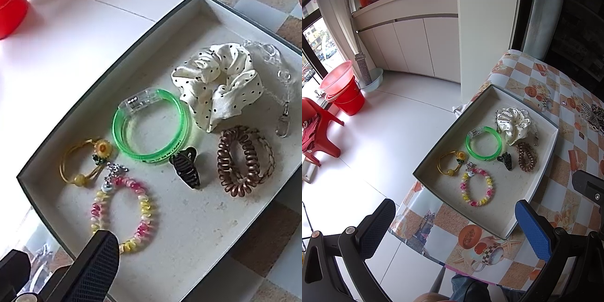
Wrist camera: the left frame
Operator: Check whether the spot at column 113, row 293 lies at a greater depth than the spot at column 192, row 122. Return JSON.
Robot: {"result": false}
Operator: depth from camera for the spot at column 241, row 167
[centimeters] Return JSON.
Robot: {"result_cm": 29.3}
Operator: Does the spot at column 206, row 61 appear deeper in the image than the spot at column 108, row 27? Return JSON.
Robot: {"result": false}
